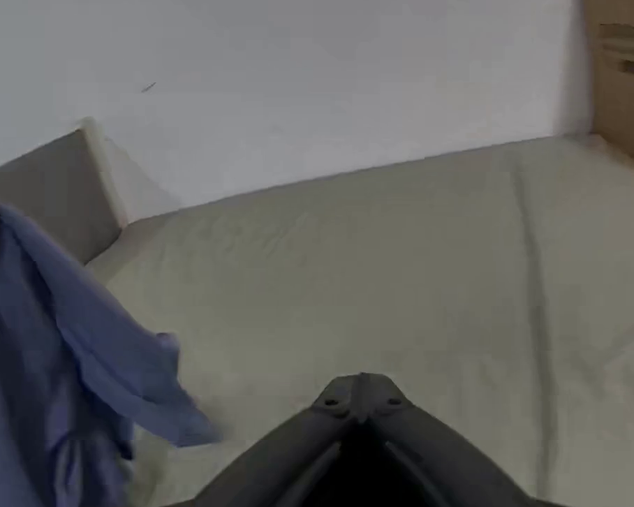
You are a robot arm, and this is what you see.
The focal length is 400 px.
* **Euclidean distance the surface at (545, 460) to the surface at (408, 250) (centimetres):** 41.2
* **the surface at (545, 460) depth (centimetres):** 27.5
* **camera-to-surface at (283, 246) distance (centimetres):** 78.0
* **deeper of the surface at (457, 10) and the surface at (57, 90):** surface at (57, 90)
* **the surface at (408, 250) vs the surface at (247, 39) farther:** surface at (247, 39)
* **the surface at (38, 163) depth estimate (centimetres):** 90.7
